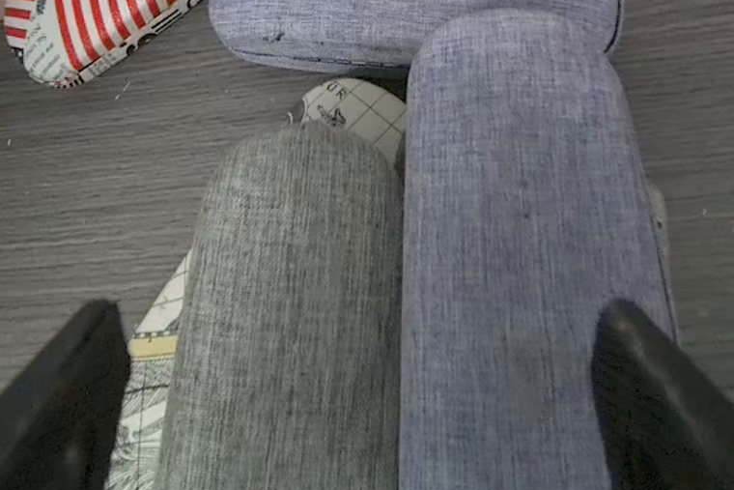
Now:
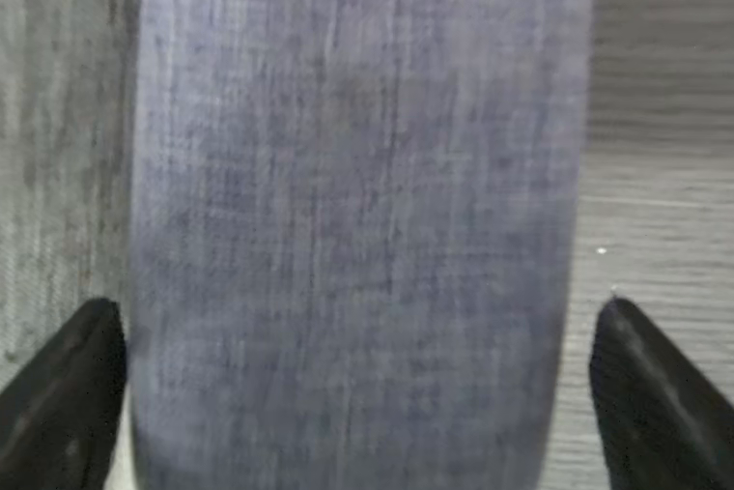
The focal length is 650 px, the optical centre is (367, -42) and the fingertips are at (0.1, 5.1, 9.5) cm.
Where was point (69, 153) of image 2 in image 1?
[353, 432]
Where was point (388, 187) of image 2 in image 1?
[555, 427]
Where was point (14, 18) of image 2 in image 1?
[332, 329]
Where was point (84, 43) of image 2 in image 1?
[365, 350]
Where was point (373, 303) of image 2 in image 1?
out of view
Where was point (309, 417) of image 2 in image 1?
out of view
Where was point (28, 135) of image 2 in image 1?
[332, 414]
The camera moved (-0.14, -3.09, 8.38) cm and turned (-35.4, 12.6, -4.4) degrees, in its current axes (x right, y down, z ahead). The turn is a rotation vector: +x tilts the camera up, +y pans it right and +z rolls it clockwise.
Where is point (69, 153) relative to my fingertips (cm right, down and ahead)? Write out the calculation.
Match in image 1: (353, 432)
Lens distortion: small, but non-square pixels can throw off triangulation
Depth ≈ 9.4 cm
Right of the camera ≈ -4.3 cm
Down from the camera ≈ 2.6 cm
From the fingertips = (right, down, depth) − fingertips = (-4.3, 2.6, 9.4) − (0.1, 5.1, 9.5) = (-4.4, -2.5, -0.1) cm
Would the fingertips close on that exact spot? no
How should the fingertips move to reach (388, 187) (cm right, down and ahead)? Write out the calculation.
Match in image 1: (555, 427)
Lens distortion: small, but non-square pixels can throw off triangulation
Depth ≈ 8.1 cm
Right of the camera ≈ 0.3 cm
Down from the camera ≈ 2.7 cm
From the fingertips = (right, down, depth) − fingertips = (0.3, 2.7, 8.1) − (0.1, 5.1, 9.5) = (0.2, -2.4, -1.4) cm
Would the fingertips close on that exact spot? no
